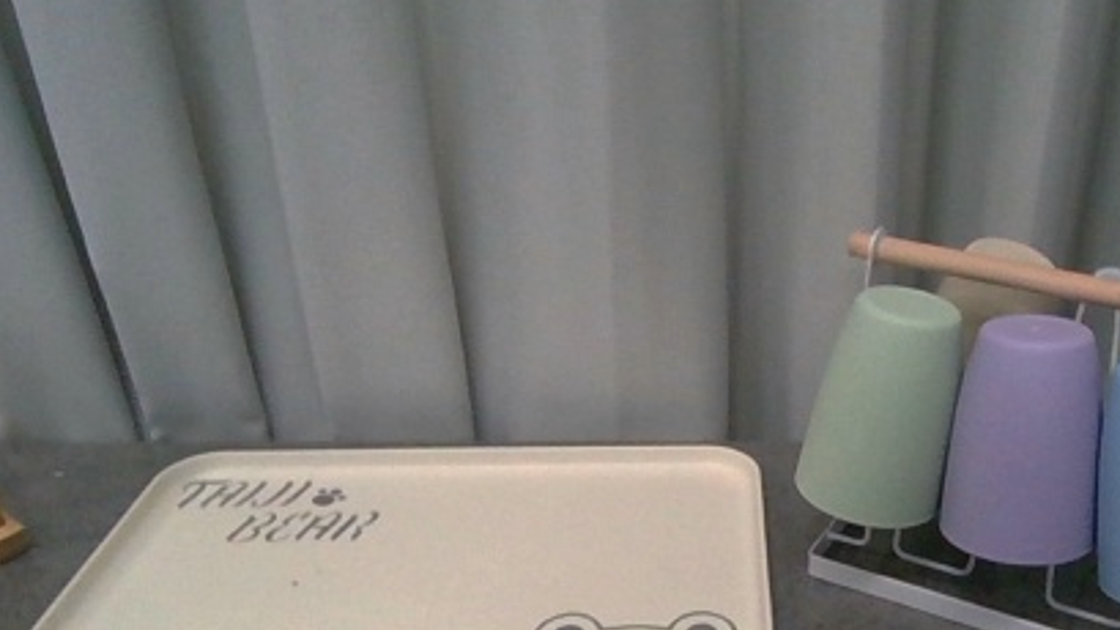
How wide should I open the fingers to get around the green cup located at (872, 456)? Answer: 6.8 centimetres
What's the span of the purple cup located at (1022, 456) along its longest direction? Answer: 11.9 centimetres
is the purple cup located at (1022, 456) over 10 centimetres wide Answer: no
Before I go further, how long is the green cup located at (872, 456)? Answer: 12.5 centimetres
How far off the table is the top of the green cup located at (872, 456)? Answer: 16.4 centimetres
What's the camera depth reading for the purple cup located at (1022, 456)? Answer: 51.5 centimetres
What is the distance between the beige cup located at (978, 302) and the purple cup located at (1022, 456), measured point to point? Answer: 9.1 centimetres
